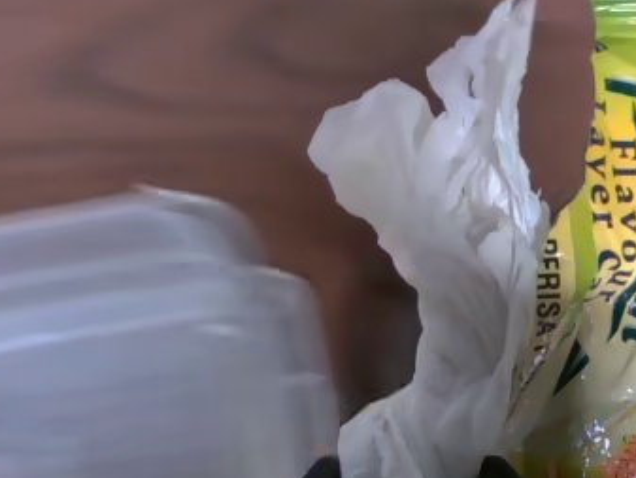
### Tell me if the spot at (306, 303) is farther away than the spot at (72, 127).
nope

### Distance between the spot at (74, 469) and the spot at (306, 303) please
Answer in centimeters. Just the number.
11.6

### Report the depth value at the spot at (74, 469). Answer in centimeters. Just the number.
26.2

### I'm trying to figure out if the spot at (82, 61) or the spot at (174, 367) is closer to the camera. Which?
spot at (174, 367)

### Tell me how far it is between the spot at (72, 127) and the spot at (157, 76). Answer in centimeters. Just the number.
4.7

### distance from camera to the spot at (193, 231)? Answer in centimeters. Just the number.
29.0

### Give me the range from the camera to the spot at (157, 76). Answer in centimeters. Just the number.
32.1

